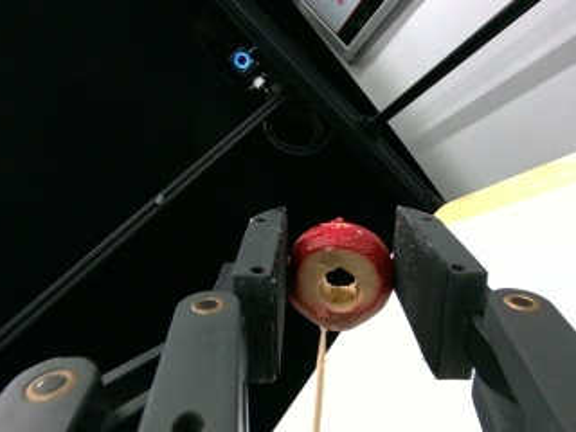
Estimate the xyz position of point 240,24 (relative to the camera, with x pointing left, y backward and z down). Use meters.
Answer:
(0.164, -1.369, -0.669)

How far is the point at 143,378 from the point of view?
0.204 feet

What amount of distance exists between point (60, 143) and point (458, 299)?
4.453ft

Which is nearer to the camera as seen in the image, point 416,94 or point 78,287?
point 78,287

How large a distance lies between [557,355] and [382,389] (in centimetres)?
33.3

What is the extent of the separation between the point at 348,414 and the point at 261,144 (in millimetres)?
1169

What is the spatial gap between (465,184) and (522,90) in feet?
1.467

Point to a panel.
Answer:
(351,15)

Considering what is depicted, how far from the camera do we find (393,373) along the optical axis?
35.5 centimetres

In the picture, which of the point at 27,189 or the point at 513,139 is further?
the point at 513,139

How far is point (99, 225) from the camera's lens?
1193mm

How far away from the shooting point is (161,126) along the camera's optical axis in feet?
4.310

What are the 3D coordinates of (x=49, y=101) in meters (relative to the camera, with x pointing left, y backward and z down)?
(0.718, -1.214, -0.346)

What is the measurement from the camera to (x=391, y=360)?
0.372 metres

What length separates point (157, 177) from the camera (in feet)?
4.189

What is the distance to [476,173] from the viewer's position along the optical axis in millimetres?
1547

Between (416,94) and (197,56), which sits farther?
(197,56)

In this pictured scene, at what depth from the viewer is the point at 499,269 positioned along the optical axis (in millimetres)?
345
